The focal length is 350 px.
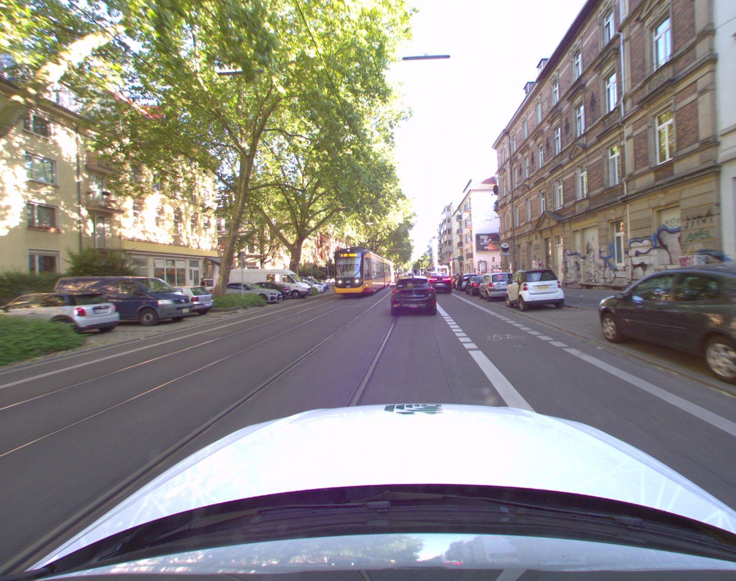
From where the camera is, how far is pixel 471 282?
73.9 ft

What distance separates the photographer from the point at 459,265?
238 feet

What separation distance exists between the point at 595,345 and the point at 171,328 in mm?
14036

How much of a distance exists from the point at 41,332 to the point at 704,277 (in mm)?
14311

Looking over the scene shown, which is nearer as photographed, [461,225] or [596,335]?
[596,335]

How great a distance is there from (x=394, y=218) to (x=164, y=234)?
3227 cm

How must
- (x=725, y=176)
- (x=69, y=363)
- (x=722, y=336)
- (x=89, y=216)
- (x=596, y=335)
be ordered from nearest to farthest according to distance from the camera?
(x=722, y=336) < (x=596, y=335) < (x=69, y=363) < (x=725, y=176) < (x=89, y=216)

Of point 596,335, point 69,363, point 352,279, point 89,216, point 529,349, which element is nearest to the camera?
point 529,349

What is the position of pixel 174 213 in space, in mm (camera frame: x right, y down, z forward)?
(-17727, -7230, 34669)

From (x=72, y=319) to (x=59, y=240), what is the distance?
631 inches

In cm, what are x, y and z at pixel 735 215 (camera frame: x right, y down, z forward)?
(1152, -230, 954)

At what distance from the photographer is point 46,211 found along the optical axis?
2370cm

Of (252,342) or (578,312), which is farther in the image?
(578,312)

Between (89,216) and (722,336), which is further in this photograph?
(89,216)

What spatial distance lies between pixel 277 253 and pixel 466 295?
140 ft

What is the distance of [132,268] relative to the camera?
24.4 metres

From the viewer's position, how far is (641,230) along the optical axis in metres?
13.9

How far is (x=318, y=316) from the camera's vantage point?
14068mm

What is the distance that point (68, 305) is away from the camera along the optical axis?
1218 centimetres

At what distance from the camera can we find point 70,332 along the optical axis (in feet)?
35.2

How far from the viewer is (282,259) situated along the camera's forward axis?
61265 mm

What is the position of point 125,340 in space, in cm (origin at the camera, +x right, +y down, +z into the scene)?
(-737, 147, 1190)

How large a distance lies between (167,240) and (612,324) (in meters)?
35.7
